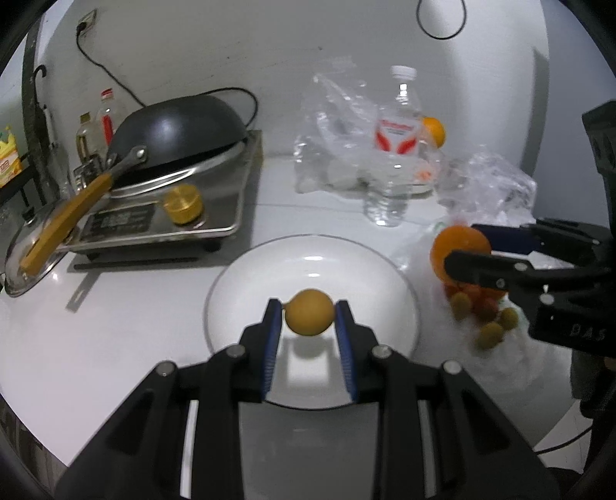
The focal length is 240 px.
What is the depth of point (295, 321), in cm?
11.0
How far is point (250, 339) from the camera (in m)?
0.088
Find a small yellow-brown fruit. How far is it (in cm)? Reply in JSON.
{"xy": [308, 313], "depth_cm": 10.8}
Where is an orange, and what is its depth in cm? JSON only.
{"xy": [433, 125], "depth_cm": 46.0}
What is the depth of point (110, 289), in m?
0.223
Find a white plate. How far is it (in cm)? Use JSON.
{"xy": [349, 271], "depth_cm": 24.0}
